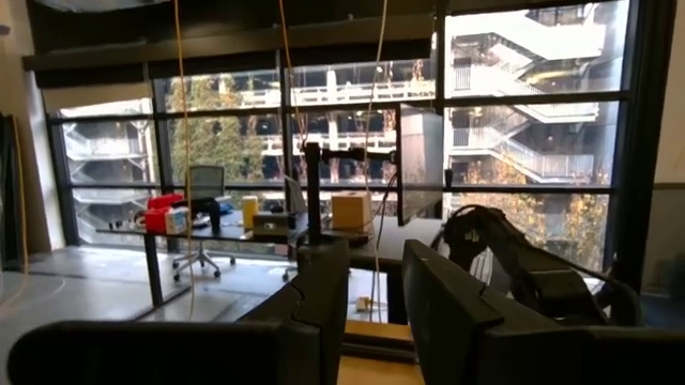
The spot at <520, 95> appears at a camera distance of 10.3 ft.
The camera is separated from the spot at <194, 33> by 11.7 ft.
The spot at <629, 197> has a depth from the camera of 2.2 ft.
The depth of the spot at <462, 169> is 11.1 ft.
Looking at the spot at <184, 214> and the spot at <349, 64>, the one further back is the spot at <349, 64>.
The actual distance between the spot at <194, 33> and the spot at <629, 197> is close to 13.1 ft.
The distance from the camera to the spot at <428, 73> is 10.8 ft.
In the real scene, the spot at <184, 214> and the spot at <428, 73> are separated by 8.1 ft, point to point.
